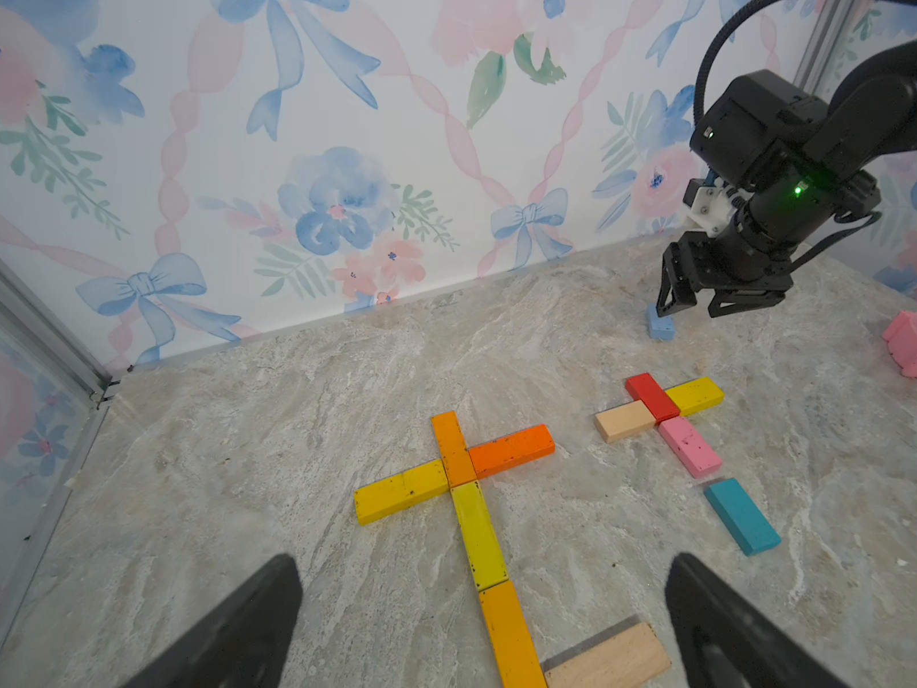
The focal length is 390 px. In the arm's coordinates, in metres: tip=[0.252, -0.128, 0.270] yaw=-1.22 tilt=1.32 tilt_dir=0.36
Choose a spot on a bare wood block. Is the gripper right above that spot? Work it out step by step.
Bare wood block: at (606, 657)
Going straight down, the gripper lands: below the image
Error right in the image ≈ 0.078 m
Error up in the image ≈ 0.033 m
Image right, in the arm's axes = (cos(yaw), sin(yaw)) = (cos(-1.22), sin(-1.22)) = (0.344, -0.939)
Image up, in the arm's axes = (-sin(yaw), cos(yaw)) = (0.939, 0.344)
Move = error right × image right + error up × image up = 0.078 × (0.344, -0.939) + 0.033 × (0.939, 0.344) = (0.058, -0.062) m
Target = tip + move = (0.252, -0.128) + (0.058, -0.062) = (0.310, -0.190) m
Length of the move = √(0.058² + (-0.062)²) = 0.085 m
Lined up (within 0.02 m)? 0.085 ≥ 0.02, so no
